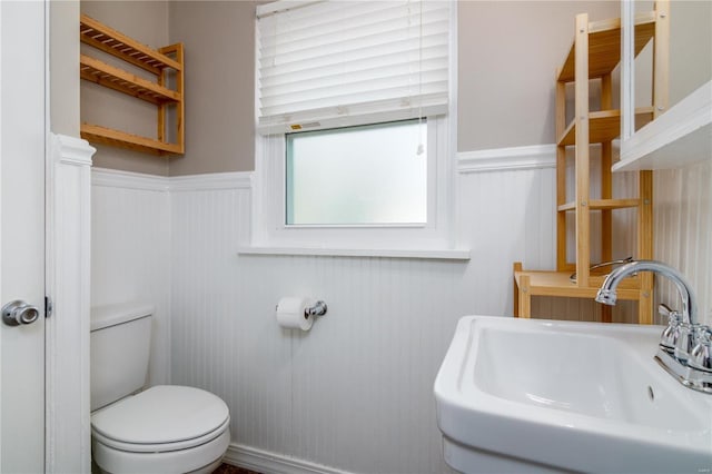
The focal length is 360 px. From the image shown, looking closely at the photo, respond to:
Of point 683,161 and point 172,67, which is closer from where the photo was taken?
point 683,161

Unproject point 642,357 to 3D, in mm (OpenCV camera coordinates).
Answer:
(543, 229, 676)

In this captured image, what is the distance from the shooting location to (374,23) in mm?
1428

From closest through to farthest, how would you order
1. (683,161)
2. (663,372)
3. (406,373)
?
(663,372) < (683,161) < (406,373)

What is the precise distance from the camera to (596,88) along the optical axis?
3.69 ft

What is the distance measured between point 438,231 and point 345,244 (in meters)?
0.39

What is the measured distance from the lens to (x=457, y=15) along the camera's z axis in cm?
128

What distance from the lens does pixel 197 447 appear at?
3.68 ft

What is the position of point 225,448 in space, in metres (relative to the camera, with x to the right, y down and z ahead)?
(-0.44, 0.72, 1.21)

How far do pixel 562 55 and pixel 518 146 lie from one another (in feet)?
1.03

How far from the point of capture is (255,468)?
1.60m

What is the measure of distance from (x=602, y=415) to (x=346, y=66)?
1.41 m

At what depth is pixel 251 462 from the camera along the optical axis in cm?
161

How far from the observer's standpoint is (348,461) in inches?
56.9

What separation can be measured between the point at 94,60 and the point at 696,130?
179 centimetres

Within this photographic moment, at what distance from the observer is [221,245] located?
1685 mm

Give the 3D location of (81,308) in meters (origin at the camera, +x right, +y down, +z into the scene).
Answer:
(-0.86, 0.23, 1.12)

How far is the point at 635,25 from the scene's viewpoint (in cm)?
80

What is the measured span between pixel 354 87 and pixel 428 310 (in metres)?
0.94

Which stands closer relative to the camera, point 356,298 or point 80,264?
point 80,264

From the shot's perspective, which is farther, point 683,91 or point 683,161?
point 683,161

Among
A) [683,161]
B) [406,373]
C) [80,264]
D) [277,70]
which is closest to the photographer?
[683,161]

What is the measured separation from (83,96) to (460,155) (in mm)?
1512
